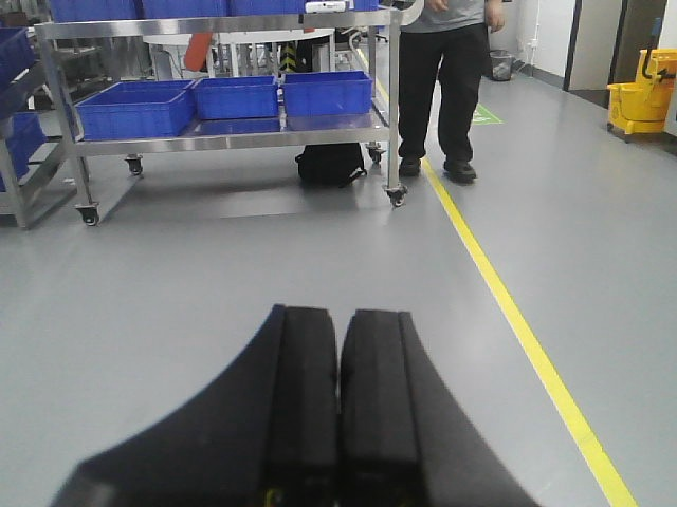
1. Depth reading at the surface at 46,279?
Around 6.4 ft
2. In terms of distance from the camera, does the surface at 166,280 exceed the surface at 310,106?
No
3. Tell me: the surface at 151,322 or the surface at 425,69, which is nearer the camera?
The surface at 151,322
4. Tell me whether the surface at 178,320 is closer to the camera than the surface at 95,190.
Yes
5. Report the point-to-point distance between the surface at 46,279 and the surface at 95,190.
Around 3.1 ft
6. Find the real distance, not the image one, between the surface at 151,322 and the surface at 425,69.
Around 6.0 ft
